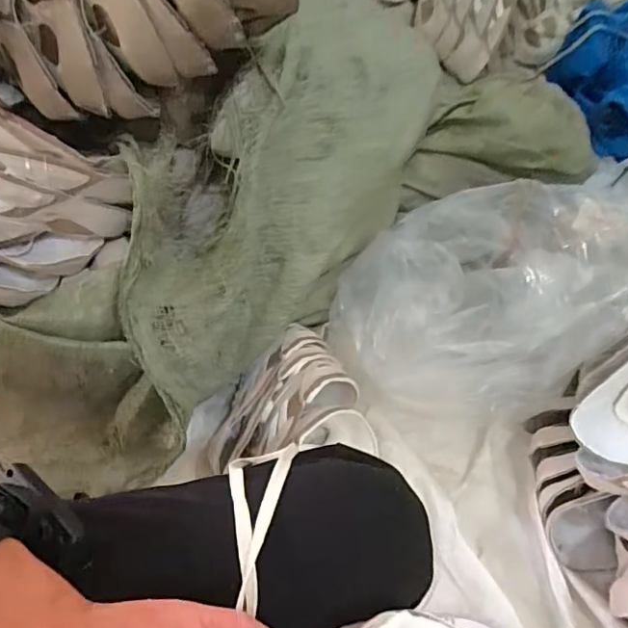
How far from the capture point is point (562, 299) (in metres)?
0.678

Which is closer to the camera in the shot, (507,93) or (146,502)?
(146,502)

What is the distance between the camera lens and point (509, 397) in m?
0.702

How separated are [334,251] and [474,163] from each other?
476 mm

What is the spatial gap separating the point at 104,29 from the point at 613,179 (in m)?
1.099

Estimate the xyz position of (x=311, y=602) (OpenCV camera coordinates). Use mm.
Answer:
(-2, 195, 349)

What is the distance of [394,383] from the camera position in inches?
27.72

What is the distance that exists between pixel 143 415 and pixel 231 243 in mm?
236

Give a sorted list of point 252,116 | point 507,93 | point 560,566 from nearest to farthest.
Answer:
point 252,116
point 560,566
point 507,93

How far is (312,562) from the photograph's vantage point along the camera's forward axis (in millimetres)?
351

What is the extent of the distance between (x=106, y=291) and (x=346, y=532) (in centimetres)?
36.2

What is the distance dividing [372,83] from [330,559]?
0.495 m

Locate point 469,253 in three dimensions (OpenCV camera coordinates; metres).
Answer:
(0.245, -0.092, 0.884)

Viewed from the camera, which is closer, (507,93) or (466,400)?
(466,400)

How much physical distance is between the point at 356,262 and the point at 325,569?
1.676ft

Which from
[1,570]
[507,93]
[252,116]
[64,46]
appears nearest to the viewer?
[1,570]

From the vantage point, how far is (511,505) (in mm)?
733

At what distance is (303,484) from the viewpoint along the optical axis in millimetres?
341

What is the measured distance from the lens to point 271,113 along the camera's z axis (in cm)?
56.5

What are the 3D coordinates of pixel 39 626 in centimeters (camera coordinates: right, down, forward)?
(-11.8, 13.5, 21.5)

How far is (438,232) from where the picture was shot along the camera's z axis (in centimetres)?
87.7

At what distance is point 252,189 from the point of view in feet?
1.934

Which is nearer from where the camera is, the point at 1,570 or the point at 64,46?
the point at 1,570
